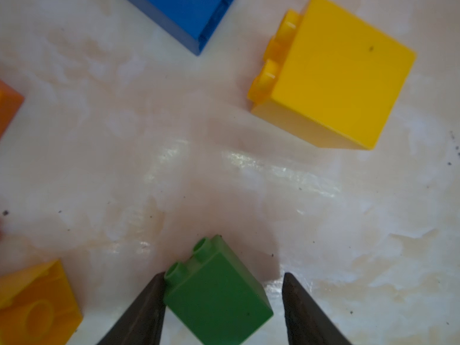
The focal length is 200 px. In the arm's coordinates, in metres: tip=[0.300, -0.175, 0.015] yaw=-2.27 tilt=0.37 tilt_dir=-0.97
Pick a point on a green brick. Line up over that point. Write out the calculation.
Green brick: pixel (215, 296)
Where the gripper would land: (224, 280)
Offset right in the picture ≈ -0.005 m
Offset up in the picture ≈ 0.001 m
Picture right, in the arm's axes = (cos(yaw), sin(yaw)) = (cos(-2.27), sin(-2.27)) = (-0.644, -0.765)
Picture up, in the arm's axes = (-sin(yaw), cos(yaw)) = (0.765, -0.644)
Move = offset right × picture right + offset up × picture up = -0.005 × (-0.644, -0.765) + 0.001 × (0.765, -0.644) = (0.004, 0.003) m
New position = tip + move = (0.300, -0.175) + (0.004, 0.003) = (0.304, -0.172) m
Length of the move = √(0.004² + 0.003²) = 0.005 m
Lined up already (within 0.02 m)? 0.005 < 0.02, so yes
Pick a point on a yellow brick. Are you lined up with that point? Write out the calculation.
Yellow brick: pixel (327, 85)
Where the gripper would land: (224, 280)
Offset right in the picture ≈ 0.030 m
Offset up in the picture ≈ 0.078 m
Picture right, in the arm's axes = (cos(yaw), sin(yaw)) = (cos(-2.27), sin(-2.27)) = (-0.644, -0.765)
Picture up, in the arm's axes = (-sin(yaw), cos(yaw)) = (0.765, -0.644)
Move = offset right × picture right + offset up × picture up = 0.030 × (-0.644, -0.765) + 0.078 × (0.765, -0.644) = (0.040, -0.073) m
New position = tip + move = (0.300, -0.175) + (0.040, -0.073) = (0.340, -0.248) m
Length of the move = √(0.040² + (-0.073)²) = 0.083 m
Lined up (within 0.02 m)? 0.083 ≥ 0.02, so no
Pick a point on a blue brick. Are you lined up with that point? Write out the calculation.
Blue brick: pixel (188, 14)
Where the gripper would land: (224, 280)
Offset right in the picture ≈ -0.013 m
Offset up in the picture ≈ 0.104 m
Picture right, in the arm's axes = (cos(yaw), sin(yaw)) = (cos(-2.27), sin(-2.27)) = (-0.644, -0.765)
Picture up, in the arm's axes = (-sin(yaw), cos(yaw)) = (0.765, -0.644)
Move = offset right × picture right + offset up × picture up = -0.013 × (-0.644, -0.765) + 0.104 × (0.765, -0.644) = (0.088, -0.057) m
New position = tip + move = (0.300, -0.175) + (0.088, -0.057) = (0.388, -0.232) m
Length of the move = √(0.088² + (-0.057)²) = 0.105 m
Lined up (within 0.02 m)? 0.105 ≥ 0.02, so no
